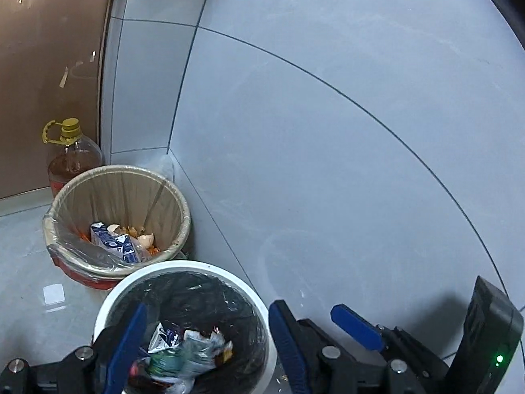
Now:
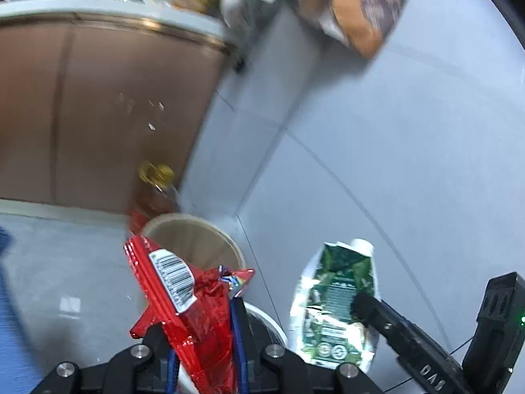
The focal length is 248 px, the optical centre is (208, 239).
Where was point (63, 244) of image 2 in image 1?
[0, 244]
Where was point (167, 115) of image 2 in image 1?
[59, 61]
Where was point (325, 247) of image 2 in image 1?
moved
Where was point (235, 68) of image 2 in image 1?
out of view
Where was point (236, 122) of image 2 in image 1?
[131, 33]
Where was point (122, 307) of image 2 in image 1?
[72, 294]
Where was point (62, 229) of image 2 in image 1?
out of view
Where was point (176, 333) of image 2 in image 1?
moved
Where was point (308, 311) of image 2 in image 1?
moved
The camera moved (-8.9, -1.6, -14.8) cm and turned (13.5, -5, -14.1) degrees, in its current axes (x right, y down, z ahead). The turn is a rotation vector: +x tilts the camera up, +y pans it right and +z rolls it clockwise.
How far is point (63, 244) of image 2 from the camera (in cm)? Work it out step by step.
Match in image 1: (0, 244)
Lens distortion: too large to triangulate
Estimated depth ≈ 78.5 cm
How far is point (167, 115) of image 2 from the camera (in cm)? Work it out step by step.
Match in image 1: (59, 61)
Lens distortion: too large to triangulate
Estimated depth ≈ 65.1 cm
